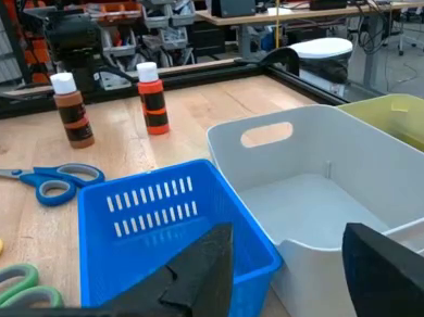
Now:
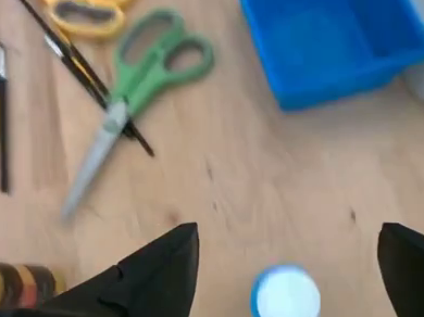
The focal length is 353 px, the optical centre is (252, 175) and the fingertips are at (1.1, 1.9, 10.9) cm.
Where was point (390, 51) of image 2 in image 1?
[251, 266]
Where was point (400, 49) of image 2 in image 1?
[257, 261]
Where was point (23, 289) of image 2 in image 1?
out of view
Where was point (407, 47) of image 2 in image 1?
[261, 258]
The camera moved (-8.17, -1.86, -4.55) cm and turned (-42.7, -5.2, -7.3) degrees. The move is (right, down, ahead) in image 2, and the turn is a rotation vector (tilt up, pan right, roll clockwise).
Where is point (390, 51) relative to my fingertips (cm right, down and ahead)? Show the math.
In image 1: (251, 266)
Lens distortion: small
Corrected for the turn = (251, 266) rotated by (42.7, 5.2, 7.3) degrees = (292, -13)
Disparity in x = 292 − 390 = -98 px
Pixels from centre = 292 − 252 = 40 px
Depth = (focal length × move right − pixels from centre × move ahead) ÷ disparity = (353 × (-8.17) − 40 × (-4.55)) ÷ (-98) = (-2884.01 − (-182)) ÷ (-98) = -2702.01 ÷ (-98) = 27.6 cm
Right of the camera ≈ 10.9 cm
Down from the camera ≈ -9.8 cm
From the fingertips = (right, down, depth) − fingertips = (10.9, -9.8, 27.6) − (1.1, 1.9, 10.9) = (9.8, -11.7, 16.7) cm
Between the fingers? no
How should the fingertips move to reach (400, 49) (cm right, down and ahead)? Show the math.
In image 1: (257, 261)
Lens distortion: small
Corrected for the turn = (257, 261) rotated by (42.7, 5.2, 7.3) degrees = (300, -18)
Disparity in x = 300 − 400 = -100 px
Pixels from centre = 300 − 252 = 48 px
Depth = (focal length × move right − pixels from centre × move ahead) ÷ disparity = (353 × (-8.17) − 48 × (-4.55)) ÷ (-100) = (-2884.01 − (-218.4)) ÷ (-100) = -2665.61 ÷ (-100) = 26.7 cm
Right of the camera = (x − centre x) × depth ÷ focal length = (400 − 252) × 26.7 ÷ 353 = 11.2 cm
Down from the camera = (y − centre y) × depth ÷ focal length = (49 − 175) × 26.7 ÷ 353 = -9.5 cm
From the fingertips = (right, down, depth) − fingertips = (11.2, -9.5, 26.7) − (1.1, 1.9, 10.9) = (10.1, -11.4, 15.8) cm
Between the fingers? no
